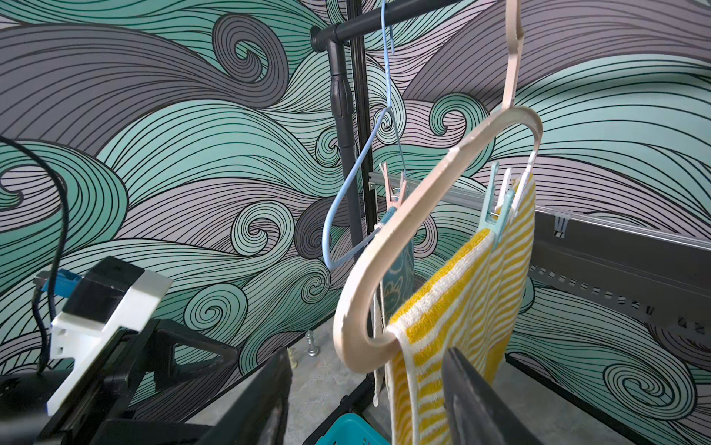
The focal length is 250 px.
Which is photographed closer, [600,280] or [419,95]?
[600,280]

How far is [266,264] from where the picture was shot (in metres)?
0.683

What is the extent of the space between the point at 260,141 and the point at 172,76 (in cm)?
18.7

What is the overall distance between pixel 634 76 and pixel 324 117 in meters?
0.607

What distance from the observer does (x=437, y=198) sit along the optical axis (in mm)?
136

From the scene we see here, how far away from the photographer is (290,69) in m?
0.597

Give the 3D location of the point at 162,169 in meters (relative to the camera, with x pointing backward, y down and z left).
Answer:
(-0.476, -0.090, 0.382)

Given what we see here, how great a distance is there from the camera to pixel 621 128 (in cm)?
39.4

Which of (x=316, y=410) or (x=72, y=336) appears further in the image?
(x=316, y=410)

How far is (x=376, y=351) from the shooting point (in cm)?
12.8

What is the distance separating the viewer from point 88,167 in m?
0.411

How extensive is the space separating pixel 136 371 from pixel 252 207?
0.443 metres

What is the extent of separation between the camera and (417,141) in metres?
0.677

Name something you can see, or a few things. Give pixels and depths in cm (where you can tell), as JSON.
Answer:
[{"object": "teal clothespins", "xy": [489, 221], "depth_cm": 22.7}, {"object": "beige hanger", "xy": [404, 231]}, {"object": "yellow striped towel", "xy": [461, 308], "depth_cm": 18.4}]

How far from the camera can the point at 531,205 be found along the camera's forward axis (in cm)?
29.5

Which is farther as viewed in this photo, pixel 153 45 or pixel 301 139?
pixel 301 139

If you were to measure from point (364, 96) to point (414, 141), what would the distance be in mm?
207

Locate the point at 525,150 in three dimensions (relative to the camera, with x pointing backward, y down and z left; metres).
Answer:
(-0.500, -0.131, -0.326)
